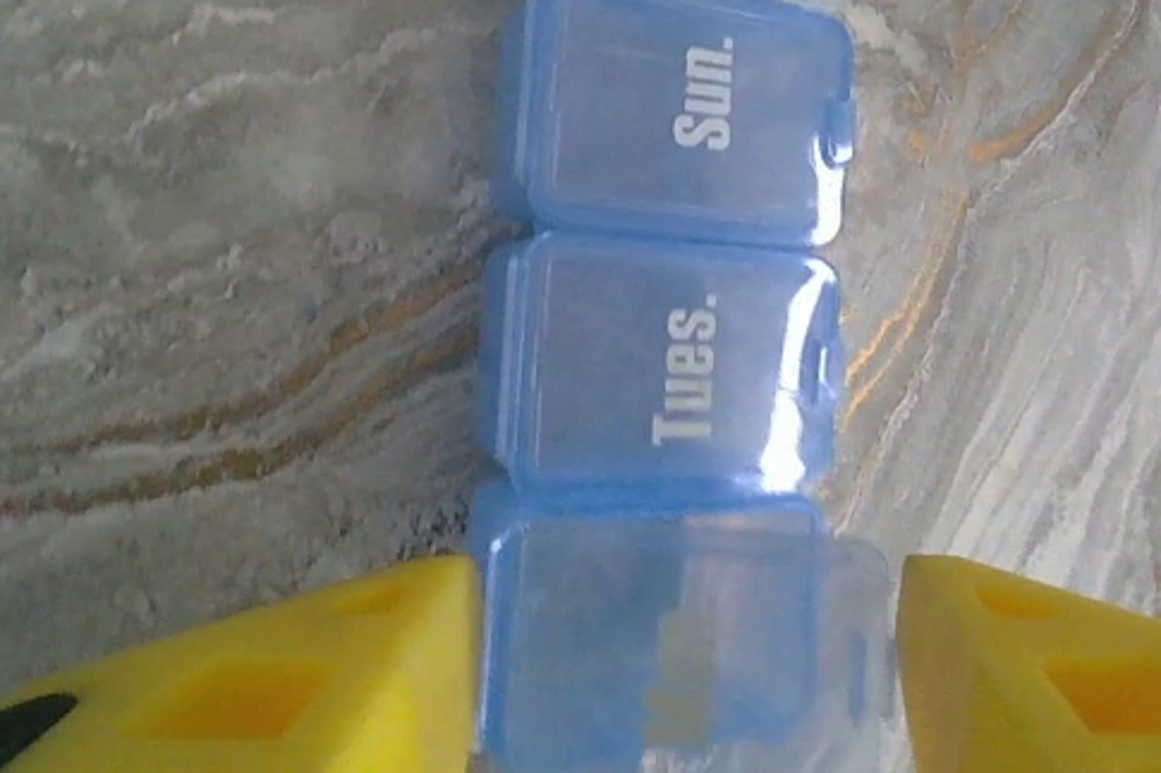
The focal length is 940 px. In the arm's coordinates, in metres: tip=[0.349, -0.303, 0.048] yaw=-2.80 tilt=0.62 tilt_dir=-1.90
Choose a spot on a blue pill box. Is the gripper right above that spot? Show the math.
Blue pill box: at (669, 106)
Spot straight below the gripper: (670, 595)
Error right in the picture ~ 0.001 m
Error up in the picture ~ 0.052 m
Picture right, in the arm's axes = (cos(yaw), sin(yaw)) = (cos(-2.80), sin(-2.80)) = (-0.942, -0.335)
Picture up, in the arm's axes = (-sin(yaw), cos(yaw)) = (0.335, -0.942)
Move = error right * picture right + error up * picture up = 0.001 * (-0.942, -0.335) + 0.052 * (0.335, -0.942) = (0.016, -0.049) m
New position = tip + move = (0.349, -0.303) + (0.016, -0.049) = (0.365, -0.352) m
Distance to move = sqrt(0.016**2 + (-0.049)**2) = 0.052 m
Lined up (within 0.02 m)? 0.052 >= 0.02, so no
